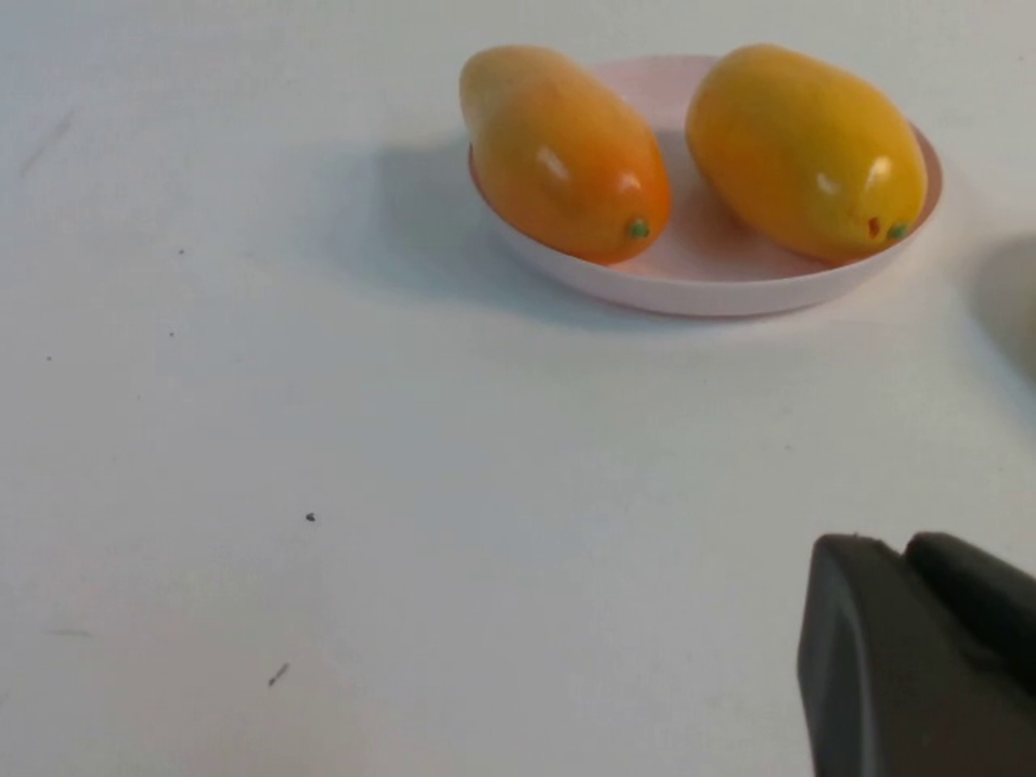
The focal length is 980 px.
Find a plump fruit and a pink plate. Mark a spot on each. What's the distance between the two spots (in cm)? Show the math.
Plump fruit: at (567, 161), depth ≈ 33.0 cm
Pink plate: at (706, 267), depth ≈ 36.9 cm
Difference across the image ≈ 6.2 cm
Depth difference = 36.9 − 33.0 = 3.9 cm
Straight-line distance = √(difference across the image² + depth difference²) = √(6.2² + 3.9²) = 7.3 cm
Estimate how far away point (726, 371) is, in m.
0.329
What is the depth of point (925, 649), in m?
0.083
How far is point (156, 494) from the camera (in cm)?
29.0
